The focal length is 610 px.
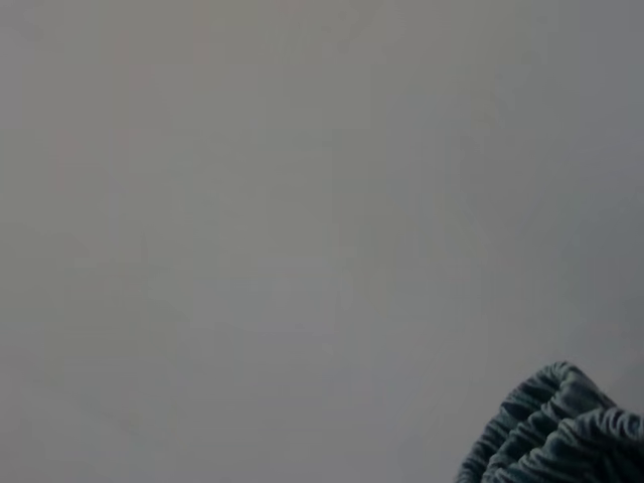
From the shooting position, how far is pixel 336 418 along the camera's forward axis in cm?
36.4

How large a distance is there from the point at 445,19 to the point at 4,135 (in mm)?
256

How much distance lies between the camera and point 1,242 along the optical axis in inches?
15.13

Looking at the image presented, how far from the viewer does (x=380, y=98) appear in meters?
0.292

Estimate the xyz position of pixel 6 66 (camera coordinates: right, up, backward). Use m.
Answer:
(-0.179, 0.098, -0.341)

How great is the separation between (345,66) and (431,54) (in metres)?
0.041

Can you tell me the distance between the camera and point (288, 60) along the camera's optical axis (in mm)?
299

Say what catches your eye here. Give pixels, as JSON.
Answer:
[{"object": "shorts", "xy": [553, 434]}]

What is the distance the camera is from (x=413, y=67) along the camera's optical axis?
284mm

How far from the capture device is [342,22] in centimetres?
28.7

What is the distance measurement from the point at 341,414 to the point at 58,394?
0.199 meters

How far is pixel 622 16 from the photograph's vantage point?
256 millimetres

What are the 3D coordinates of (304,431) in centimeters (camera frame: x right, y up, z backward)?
(-1.5, -11.5, -37.4)

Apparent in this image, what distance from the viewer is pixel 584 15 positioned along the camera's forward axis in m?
0.260
